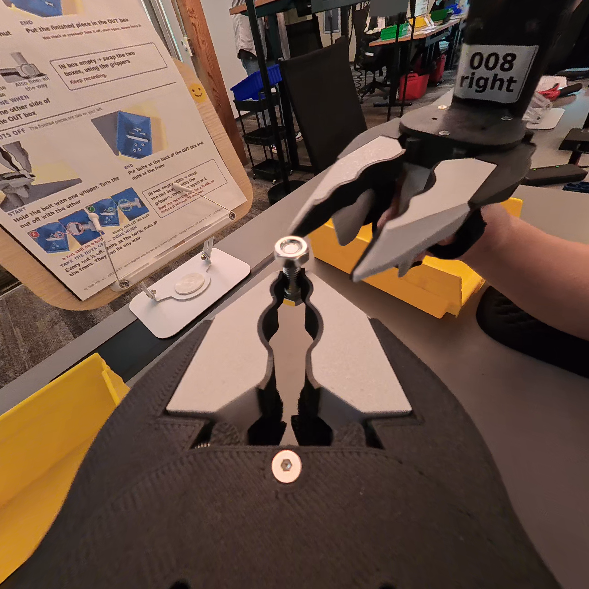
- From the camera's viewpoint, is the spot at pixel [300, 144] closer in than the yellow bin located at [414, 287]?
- No.
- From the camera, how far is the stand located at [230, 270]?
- Roughly 53.5 cm.
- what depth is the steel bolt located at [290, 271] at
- 13.0 cm, roughly.
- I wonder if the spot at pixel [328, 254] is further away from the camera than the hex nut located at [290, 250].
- Yes.
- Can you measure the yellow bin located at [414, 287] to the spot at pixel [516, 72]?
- About 26.1 cm.
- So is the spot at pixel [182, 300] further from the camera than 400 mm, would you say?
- Yes.
